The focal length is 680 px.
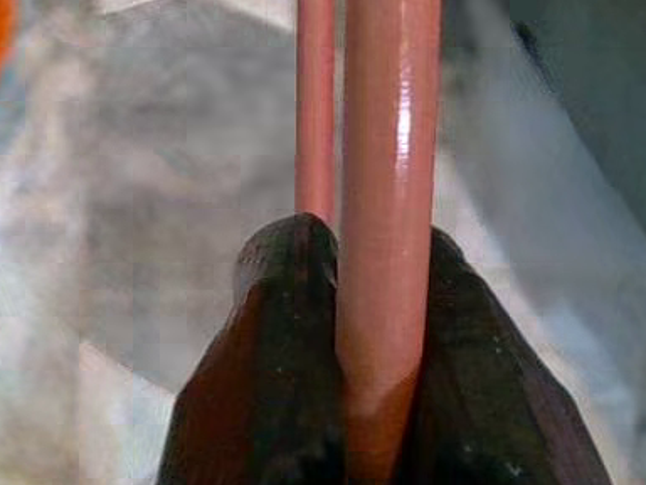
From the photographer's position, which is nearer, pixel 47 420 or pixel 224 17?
pixel 47 420

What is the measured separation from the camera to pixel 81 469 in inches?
25.43

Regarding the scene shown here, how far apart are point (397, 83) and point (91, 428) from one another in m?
0.669

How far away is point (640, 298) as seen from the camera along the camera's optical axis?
75.4 centimetres

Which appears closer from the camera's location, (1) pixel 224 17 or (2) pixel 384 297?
(2) pixel 384 297

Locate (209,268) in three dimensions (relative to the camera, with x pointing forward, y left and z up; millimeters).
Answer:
(710, 119, -27)

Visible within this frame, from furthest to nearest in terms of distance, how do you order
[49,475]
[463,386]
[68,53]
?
[68,53] > [49,475] > [463,386]

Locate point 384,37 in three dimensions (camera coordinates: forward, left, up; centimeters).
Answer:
(6.0, -0.5, 1.8)

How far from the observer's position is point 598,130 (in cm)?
78.4

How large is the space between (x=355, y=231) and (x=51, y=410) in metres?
0.676

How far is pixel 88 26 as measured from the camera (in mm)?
792

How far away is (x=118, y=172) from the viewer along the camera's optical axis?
29.09 inches

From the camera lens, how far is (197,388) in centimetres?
6.1

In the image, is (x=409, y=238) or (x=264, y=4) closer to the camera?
(x=409, y=238)

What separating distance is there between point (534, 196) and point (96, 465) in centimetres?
54.4

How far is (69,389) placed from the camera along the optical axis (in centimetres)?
66.7

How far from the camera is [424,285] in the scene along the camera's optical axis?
0.063 m

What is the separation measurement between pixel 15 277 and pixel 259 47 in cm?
37.2

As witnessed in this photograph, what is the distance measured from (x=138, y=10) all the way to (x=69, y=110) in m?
0.148

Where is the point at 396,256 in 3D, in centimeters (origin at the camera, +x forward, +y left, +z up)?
(6.1, -0.6, -0.1)

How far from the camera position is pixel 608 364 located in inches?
28.46

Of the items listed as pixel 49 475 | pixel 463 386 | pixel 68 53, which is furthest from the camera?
pixel 68 53
